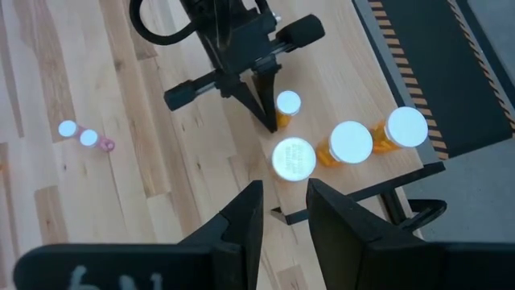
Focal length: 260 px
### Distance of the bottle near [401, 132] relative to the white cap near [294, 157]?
120 millimetres

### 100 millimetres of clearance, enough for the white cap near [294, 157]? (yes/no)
yes

